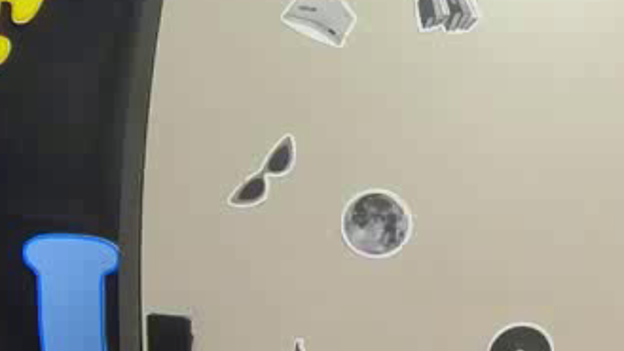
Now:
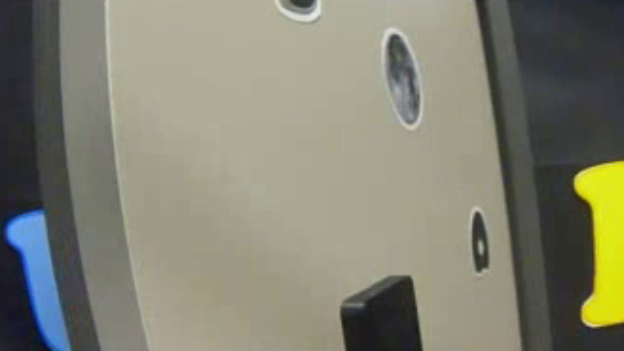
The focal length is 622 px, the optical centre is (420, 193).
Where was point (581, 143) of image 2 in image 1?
out of view
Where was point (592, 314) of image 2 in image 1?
out of view
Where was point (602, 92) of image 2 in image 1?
out of view
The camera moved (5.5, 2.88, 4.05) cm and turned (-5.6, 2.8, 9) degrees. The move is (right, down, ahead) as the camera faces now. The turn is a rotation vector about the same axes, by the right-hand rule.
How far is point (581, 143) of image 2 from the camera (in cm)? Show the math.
In image 1: out of view, so can't triangulate
Depth by eye ≈ 103.4 cm
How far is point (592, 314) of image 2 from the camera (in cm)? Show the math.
In image 1: out of view, so can't triangulate
Depth by eye ≈ 105.0 cm
